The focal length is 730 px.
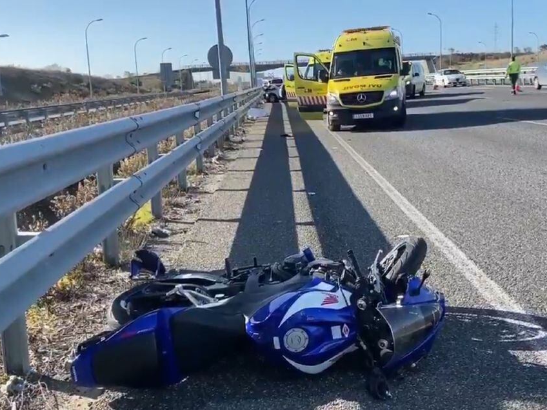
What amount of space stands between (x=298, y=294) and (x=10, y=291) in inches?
47.1

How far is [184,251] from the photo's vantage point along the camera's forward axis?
5668mm

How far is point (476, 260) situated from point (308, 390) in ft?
7.88

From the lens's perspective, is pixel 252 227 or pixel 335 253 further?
pixel 252 227

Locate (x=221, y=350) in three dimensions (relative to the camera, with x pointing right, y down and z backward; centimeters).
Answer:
(-23, 64, -319)

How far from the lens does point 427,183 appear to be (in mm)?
8888

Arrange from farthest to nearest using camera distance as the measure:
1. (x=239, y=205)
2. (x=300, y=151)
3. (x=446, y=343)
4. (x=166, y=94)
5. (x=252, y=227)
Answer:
(x=166, y=94) > (x=300, y=151) > (x=239, y=205) > (x=252, y=227) > (x=446, y=343)

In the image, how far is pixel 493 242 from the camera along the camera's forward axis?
5624 mm

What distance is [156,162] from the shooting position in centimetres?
603

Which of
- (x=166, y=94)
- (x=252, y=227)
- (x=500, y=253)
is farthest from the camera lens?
(x=166, y=94)

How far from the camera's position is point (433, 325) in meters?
3.32

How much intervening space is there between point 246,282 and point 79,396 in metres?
0.95

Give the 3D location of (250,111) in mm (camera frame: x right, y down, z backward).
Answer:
(-853, -3499, -27130)

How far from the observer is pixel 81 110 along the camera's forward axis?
29.2m

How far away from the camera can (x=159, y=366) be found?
3044 millimetres

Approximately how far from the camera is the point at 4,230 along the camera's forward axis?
316cm

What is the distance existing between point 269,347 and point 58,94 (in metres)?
70.2

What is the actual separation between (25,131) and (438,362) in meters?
14.8

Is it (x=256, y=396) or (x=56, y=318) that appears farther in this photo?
(x=56, y=318)

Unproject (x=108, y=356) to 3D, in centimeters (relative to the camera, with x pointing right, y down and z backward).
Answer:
(-67, 62, -298)

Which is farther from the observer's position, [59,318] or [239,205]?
[239,205]

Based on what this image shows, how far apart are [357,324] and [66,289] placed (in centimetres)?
208

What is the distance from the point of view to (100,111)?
27144 millimetres
